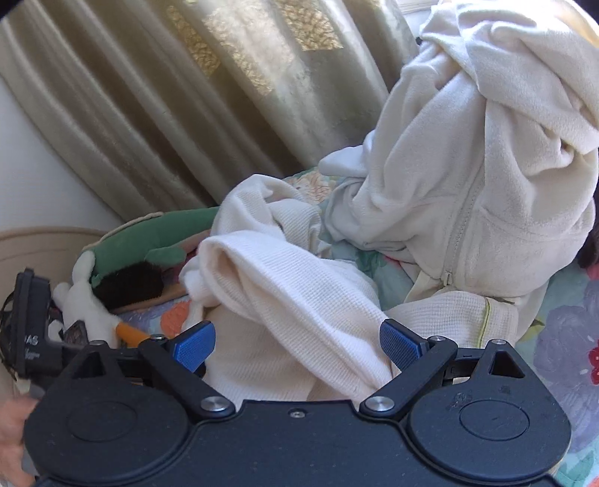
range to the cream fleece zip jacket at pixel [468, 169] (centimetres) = 18
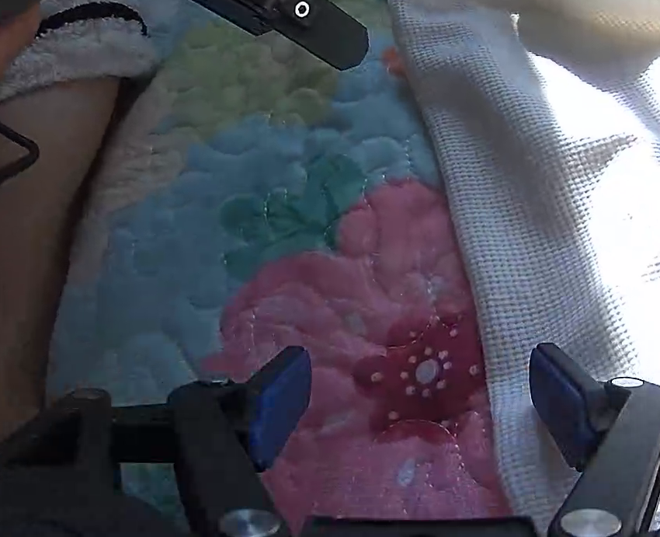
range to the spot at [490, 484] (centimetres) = 17
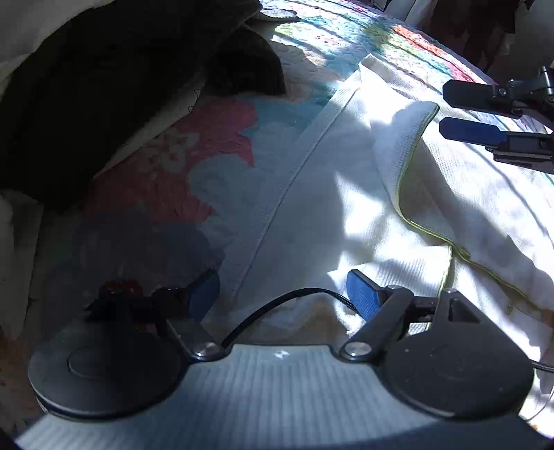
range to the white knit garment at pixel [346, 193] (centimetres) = 21
